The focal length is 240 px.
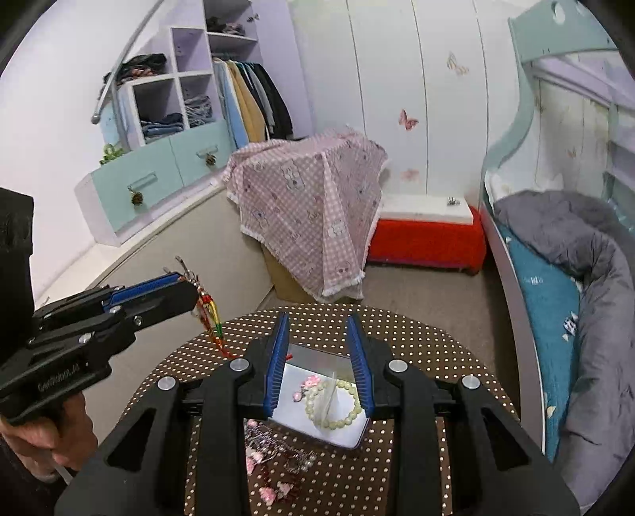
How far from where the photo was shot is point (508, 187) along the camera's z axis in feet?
3.49

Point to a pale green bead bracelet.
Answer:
[337,405]

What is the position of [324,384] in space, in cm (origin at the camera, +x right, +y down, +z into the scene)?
(0.7, 12.1, 21.6)

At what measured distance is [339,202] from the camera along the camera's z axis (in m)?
0.90

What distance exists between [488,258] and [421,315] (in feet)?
2.23

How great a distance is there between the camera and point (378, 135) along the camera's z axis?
135.2cm

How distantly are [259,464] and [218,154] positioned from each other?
1.17 meters

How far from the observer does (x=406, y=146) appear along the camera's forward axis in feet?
4.37

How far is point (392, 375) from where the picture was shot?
0.247 feet

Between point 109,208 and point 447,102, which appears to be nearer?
point 109,208

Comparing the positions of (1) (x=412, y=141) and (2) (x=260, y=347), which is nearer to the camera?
(2) (x=260, y=347)

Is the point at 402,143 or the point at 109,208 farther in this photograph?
the point at 402,143

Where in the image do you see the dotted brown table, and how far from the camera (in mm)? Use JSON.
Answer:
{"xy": [417, 341], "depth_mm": 300}

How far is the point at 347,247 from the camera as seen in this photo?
0.96 meters

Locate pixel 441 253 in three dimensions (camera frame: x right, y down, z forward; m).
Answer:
(0.718, -0.033, 1.283)

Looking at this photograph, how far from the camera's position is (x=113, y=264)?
1.844 ft

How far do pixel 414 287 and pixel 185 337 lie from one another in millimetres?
1205

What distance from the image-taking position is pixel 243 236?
45.24 inches

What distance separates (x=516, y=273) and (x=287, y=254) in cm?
102.2

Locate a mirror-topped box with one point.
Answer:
[341,431]
